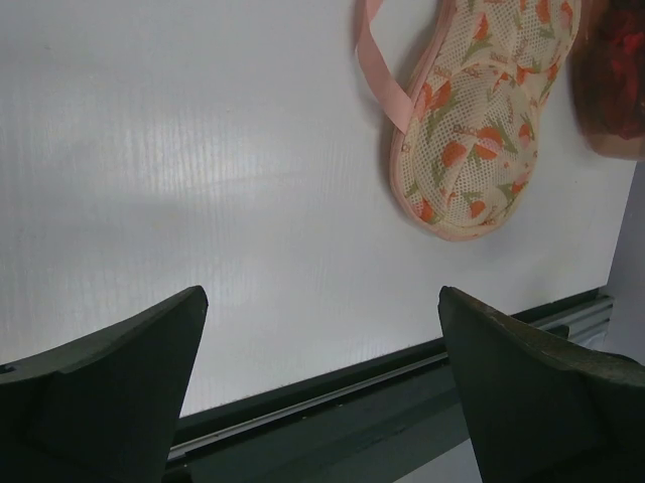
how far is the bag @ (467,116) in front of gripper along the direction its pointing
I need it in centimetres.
20.4 centimetres
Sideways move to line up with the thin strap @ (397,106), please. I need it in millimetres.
right: 56 millimetres
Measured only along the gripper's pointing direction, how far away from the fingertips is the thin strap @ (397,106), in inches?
7.5 inches
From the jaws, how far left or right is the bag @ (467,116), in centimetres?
right: 11.7 centimetres
